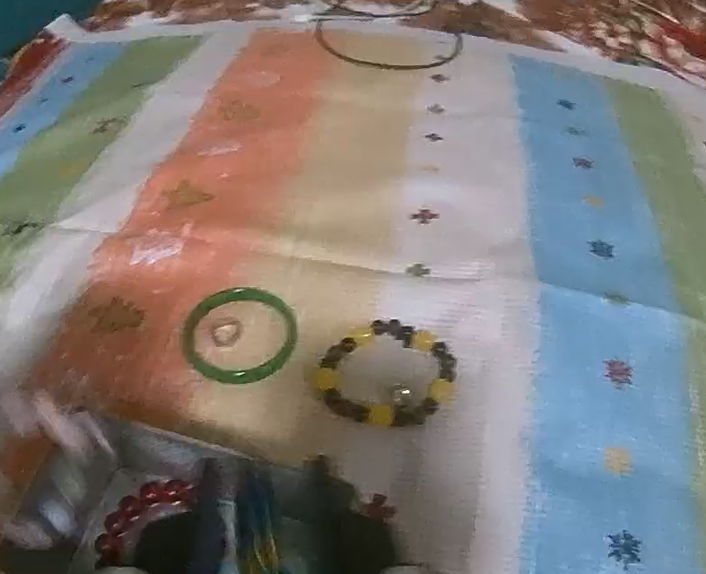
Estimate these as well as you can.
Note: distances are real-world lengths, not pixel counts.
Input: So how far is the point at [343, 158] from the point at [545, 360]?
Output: 244 mm
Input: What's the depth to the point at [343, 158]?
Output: 470 mm
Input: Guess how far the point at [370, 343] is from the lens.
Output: 340 mm
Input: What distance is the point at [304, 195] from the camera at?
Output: 435 mm
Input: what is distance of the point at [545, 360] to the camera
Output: 330 mm
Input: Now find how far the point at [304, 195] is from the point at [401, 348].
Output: 161 mm
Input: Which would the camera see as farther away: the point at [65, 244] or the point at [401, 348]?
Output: the point at [65, 244]
